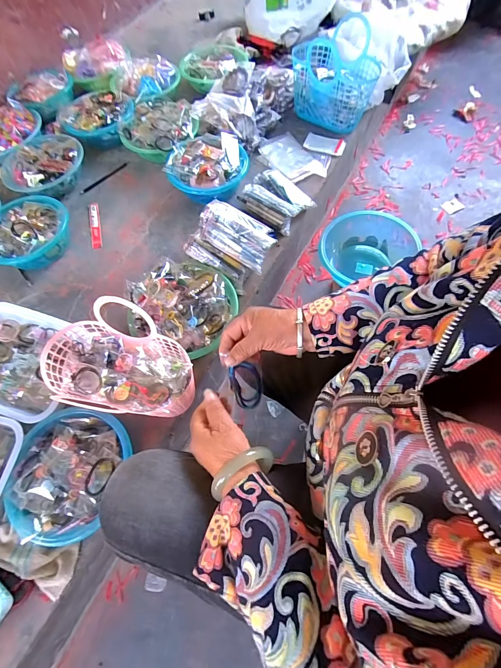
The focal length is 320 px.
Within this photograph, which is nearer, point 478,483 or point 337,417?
point 478,483

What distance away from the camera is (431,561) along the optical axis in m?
0.154

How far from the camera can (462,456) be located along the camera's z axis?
132mm

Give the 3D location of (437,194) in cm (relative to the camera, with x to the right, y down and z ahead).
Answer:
(68.4, -51.0, 115.4)

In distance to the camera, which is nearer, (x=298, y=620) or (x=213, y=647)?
(x=298, y=620)

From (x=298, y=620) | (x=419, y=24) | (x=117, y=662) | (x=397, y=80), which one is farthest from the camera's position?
(x=419, y=24)

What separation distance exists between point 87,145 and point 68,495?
3.405ft

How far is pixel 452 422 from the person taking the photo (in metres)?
0.151

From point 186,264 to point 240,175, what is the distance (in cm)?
34.4

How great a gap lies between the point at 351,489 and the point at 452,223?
117.2cm

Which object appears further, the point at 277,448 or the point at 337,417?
the point at 277,448

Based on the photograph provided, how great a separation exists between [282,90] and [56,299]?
0.976 m

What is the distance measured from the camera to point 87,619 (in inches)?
26.39

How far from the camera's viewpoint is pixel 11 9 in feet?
3.679

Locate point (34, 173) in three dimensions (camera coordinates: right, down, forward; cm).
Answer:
(-63.2, -46.9, 92.2)

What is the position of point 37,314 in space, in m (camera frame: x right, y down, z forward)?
(-0.482, -0.043, 0.714)

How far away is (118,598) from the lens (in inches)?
27.10

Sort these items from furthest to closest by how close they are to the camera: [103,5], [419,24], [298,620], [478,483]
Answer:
1. [103,5]
2. [419,24]
3. [298,620]
4. [478,483]

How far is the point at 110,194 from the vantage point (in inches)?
38.47

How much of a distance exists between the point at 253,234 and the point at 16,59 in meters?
1.265

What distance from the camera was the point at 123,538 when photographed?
0.328 metres

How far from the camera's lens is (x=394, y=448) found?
20.4 centimetres

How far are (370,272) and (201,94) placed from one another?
0.962 metres
